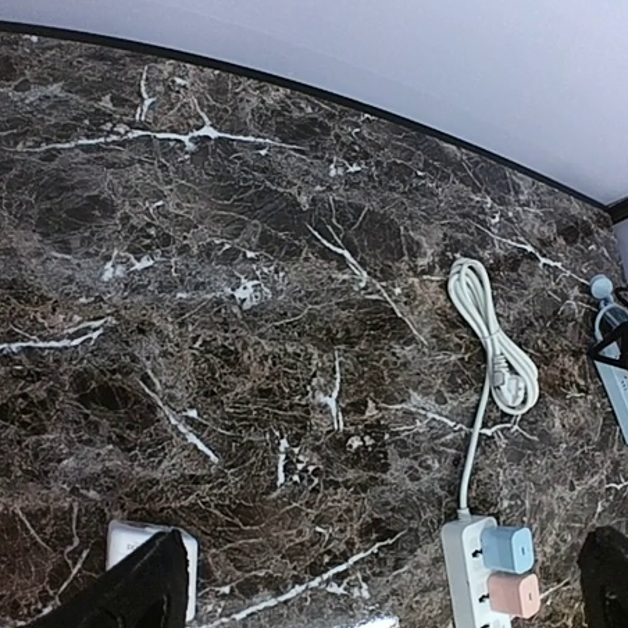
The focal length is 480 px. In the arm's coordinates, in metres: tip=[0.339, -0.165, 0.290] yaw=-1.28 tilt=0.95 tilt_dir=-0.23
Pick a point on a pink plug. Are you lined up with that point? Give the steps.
Pink plug: at (516, 595)
Where the gripper would land, going straight down: (170, 500)
Error right in the image ≈ 0.289 m
Error up in the image ≈ -0.094 m
Image right, in the arm's axes = (cos(yaw), sin(yaw)) = (cos(-1.28), sin(-1.28)) = (0.287, -0.958)
Image up, in the arm's axes = (-sin(yaw), cos(yaw)) = (0.958, 0.287)
Move = error right × image right + error up × image up = 0.289 × (0.287, -0.958) + (-0.094) × (0.958, 0.287) = (-0.007, -0.304) m
Target = tip + move = (0.339, -0.165) + (-0.007, -0.304) = (0.332, -0.469) m
Distance to move = √((-0.007)² + (-0.304)²) = 0.304 m
Lined up (within 0.02 m)? 0.304 ≥ 0.02, so no
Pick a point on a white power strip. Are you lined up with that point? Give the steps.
White power strip: at (478, 623)
Where the gripper would land, going straight down: (170, 500)
Error right in the image ≈ 0.278 m
Error up in the image ≈ -0.126 m
Image right, in the arm's axes = (cos(yaw), sin(yaw)) = (cos(-1.28), sin(-1.28)) = (0.287, -0.958)
Image up, in the arm's axes = (-sin(yaw), cos(yaw)) = (0.958, 0.287)
Move = error right × image right + error up × image up = 0.278 × (0.287, -0.958) + (-0.126) × (0.958, 0.287) = (-0.041, -0.302) m
Target = tip + move = (0.339, -0.165) + (-0.041, -0.302) = (0.298, -0.467) m
Distance to move = √((-0.041)² + (-0.302)²) = 0.305 m
Lined up (within 0.02 m)? 0.305 ≥ 0.02, so no
